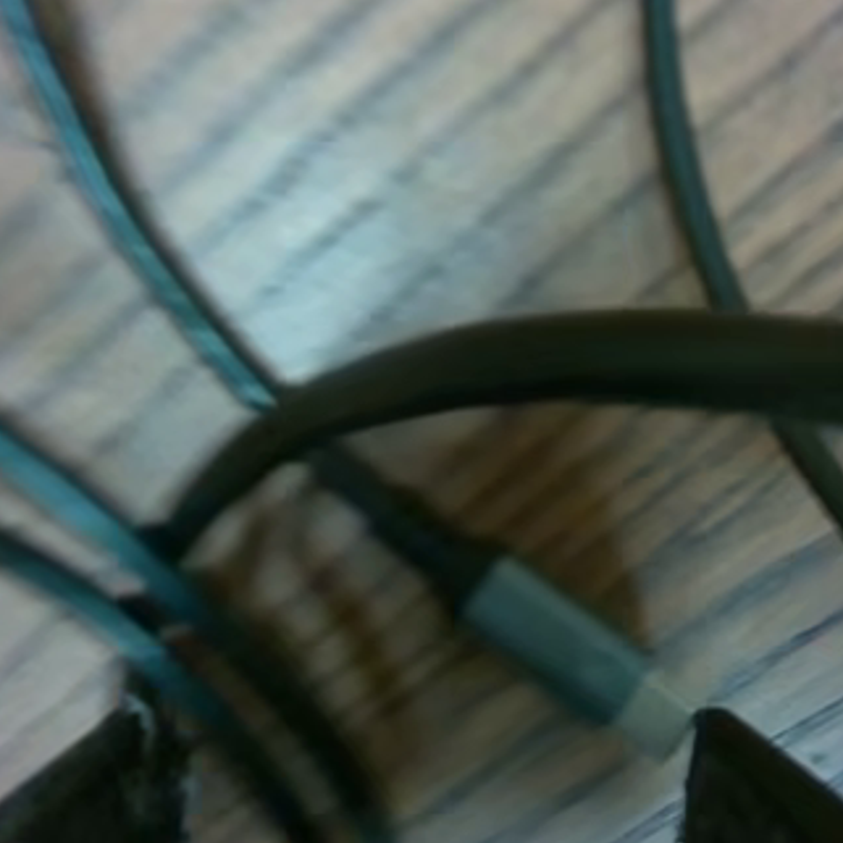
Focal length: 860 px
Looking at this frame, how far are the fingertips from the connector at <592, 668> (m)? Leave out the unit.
0.022

